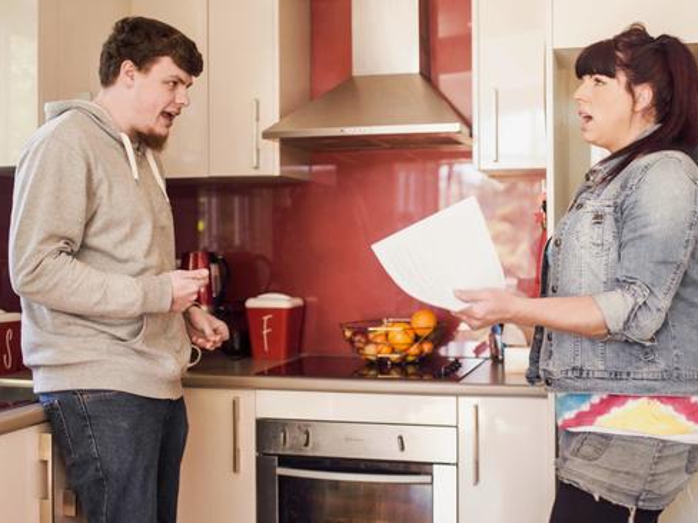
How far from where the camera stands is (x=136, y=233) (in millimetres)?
1827

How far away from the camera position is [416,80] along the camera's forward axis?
282 centimetres

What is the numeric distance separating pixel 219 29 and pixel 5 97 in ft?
2.23

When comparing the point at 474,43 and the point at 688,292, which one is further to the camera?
the point at 474,43

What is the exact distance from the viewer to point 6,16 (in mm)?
2485

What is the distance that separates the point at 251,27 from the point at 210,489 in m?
1.37

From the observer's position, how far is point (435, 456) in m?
2.36

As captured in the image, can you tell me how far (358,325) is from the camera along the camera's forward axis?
2815 millimetres

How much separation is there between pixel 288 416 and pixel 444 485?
452 millimetres

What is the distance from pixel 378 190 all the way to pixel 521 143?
608 mm

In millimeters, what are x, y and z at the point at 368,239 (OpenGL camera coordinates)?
(64, 74, -3062)

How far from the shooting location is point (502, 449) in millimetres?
2339

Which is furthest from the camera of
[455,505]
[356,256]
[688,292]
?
[356,256]

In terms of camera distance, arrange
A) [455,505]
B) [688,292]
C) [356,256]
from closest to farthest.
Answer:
[688,292], [455,505], [356,256]

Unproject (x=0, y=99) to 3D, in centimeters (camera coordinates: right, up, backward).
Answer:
(-94, 44, -250)

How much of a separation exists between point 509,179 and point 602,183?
137 centimetres

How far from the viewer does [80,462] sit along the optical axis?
72.6 inches

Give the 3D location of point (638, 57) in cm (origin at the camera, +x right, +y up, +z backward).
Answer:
(49, 35, -156)

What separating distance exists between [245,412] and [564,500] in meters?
1.16

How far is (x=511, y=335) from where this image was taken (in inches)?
106

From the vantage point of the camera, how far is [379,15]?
290 cm

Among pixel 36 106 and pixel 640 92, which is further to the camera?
pixel 36 106

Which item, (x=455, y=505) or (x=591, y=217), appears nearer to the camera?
(x=591, y=217)
